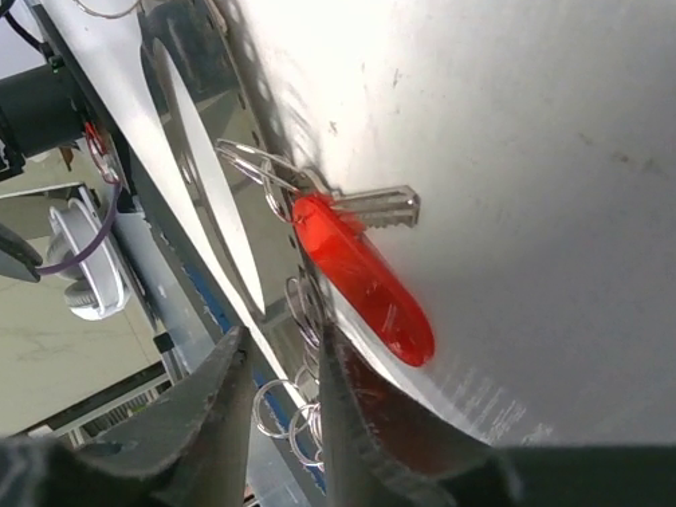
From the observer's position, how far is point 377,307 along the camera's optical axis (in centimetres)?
12.6

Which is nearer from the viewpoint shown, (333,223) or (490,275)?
(490,275)

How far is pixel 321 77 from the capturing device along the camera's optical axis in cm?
11.2

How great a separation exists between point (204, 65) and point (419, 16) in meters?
0.093

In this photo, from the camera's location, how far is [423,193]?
9.9 cm

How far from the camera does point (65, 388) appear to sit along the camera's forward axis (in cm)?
258.2

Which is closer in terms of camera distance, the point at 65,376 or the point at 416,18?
the point at 416,18

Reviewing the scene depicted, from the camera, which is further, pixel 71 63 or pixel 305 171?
pixel 71 63

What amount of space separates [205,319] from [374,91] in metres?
0.335

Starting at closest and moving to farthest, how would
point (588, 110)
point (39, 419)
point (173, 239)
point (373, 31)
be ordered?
point (588, 110) → point (373, 31) → point (173, 239) → point (39, 419)

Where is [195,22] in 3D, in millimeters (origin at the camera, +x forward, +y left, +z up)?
(151, 38, 61)

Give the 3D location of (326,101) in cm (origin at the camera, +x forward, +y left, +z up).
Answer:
(11.4, 0.3, 3.0)

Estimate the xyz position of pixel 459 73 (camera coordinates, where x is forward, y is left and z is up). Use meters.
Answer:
(0.079, -0.016, 0.024)

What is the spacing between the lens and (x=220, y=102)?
158mm

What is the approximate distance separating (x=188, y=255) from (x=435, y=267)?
274 mm

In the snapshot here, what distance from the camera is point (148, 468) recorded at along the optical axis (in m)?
0.056

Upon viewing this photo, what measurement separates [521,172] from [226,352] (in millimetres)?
69

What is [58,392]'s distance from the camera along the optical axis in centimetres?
256.7

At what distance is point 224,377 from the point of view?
10.1 cm

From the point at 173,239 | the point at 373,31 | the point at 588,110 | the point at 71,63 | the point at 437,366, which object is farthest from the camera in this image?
the point at 71,63

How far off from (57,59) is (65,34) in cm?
4.0

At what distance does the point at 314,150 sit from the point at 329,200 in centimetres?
1.2

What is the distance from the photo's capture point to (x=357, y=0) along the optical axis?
0.300 feet
